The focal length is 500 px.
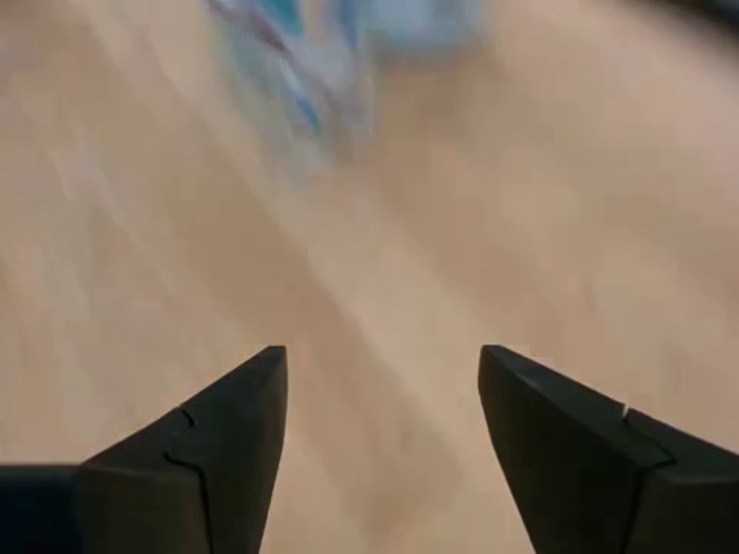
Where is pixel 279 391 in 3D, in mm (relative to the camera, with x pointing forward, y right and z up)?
(93, -17, -22)

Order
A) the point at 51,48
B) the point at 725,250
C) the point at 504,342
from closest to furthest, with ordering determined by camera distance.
the point at 504,342, the point at 725,250, the point at 51,48

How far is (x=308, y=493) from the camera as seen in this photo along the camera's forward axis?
0.20 meters

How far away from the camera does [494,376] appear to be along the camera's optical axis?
99 millimetres

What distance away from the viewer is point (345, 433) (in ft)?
0.70

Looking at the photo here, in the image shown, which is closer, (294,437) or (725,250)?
(294,437)

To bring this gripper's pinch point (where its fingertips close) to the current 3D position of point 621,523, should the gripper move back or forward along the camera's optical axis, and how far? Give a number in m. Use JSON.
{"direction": "back", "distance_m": 0.046}

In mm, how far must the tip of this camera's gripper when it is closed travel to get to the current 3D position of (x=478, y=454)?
120

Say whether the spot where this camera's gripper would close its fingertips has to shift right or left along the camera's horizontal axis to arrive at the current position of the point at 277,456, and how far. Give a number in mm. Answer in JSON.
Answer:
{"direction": "left", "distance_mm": 21}

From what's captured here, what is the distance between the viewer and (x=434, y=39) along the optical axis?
325 millimetres

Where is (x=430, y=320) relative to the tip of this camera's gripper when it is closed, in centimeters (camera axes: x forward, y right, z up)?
(13.0, 2.6, -0.2)

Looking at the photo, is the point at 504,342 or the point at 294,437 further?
the point at 504,342

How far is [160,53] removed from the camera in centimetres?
35.6

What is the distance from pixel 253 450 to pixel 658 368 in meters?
0.21

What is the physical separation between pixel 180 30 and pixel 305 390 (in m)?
0.30

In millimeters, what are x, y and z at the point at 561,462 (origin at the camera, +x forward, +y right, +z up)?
(77, 29, -28)

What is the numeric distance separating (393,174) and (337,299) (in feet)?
0.28

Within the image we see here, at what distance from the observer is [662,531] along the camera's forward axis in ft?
0.19

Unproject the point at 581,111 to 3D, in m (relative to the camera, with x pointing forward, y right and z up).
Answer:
(0.307, 0.126, 0.099)

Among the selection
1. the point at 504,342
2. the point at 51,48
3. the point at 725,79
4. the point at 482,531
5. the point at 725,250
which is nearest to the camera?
the point at 482,531

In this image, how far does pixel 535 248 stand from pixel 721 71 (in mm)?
183

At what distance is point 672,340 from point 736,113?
6.36 inches

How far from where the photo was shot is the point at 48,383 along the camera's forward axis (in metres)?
0.23

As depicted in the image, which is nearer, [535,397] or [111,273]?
[535,397]

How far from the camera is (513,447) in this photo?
9.2 cm

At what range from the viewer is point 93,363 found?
0.761ft

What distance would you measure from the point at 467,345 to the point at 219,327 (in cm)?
11.9
